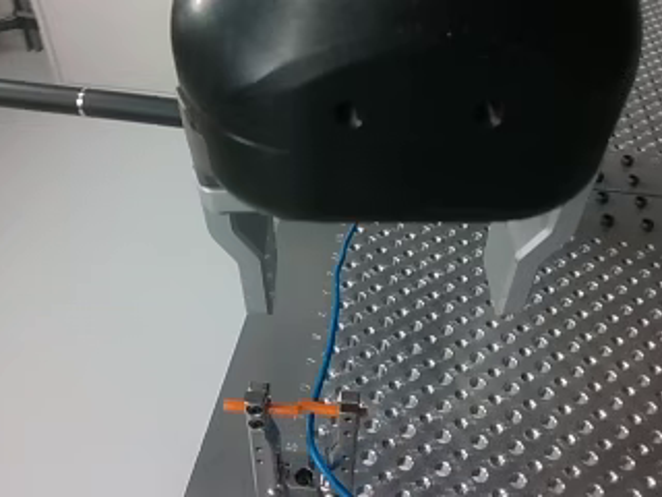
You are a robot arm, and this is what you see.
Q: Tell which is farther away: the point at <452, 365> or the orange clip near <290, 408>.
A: the point at <452, 365>
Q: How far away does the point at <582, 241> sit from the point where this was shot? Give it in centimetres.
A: 47.9 cm
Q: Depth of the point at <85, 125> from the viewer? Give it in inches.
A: 72.7 in
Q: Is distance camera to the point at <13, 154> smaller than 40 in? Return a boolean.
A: false
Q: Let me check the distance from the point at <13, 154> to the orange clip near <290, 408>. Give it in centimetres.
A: 179.8 cm
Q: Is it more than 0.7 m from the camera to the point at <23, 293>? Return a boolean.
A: true
